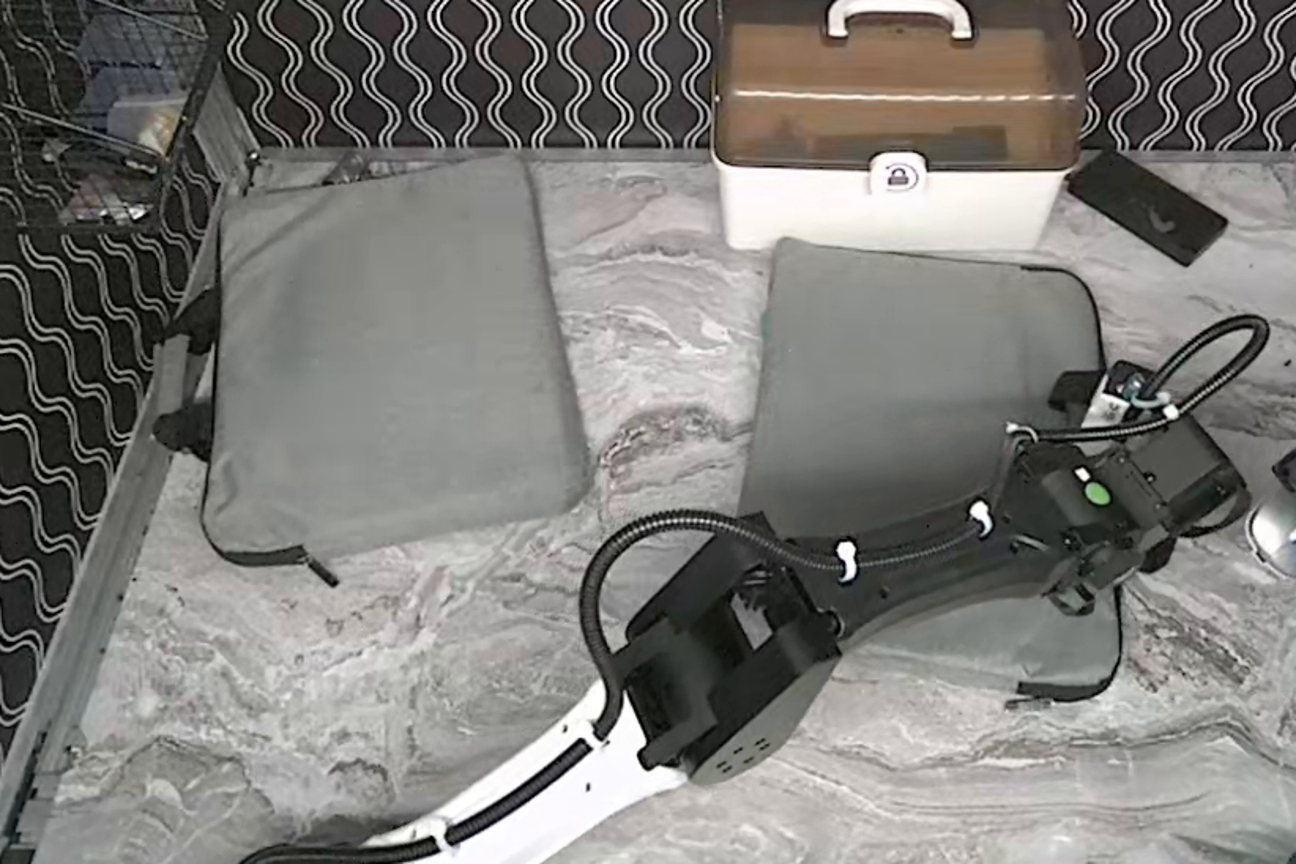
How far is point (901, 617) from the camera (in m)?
0.64
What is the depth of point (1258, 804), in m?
0.83
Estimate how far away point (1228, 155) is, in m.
1.27
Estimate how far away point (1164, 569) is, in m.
0.94
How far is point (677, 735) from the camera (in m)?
0.62
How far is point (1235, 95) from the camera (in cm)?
122.1
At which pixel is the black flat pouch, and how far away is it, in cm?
(1153, 213), 115.5 cm
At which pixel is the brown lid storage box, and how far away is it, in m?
(894, 114), 1.129 m
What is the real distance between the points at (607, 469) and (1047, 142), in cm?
49.7
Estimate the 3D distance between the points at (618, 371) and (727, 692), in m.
0.47
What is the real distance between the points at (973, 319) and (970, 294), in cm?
2.3
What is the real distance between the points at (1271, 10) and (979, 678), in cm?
70.6
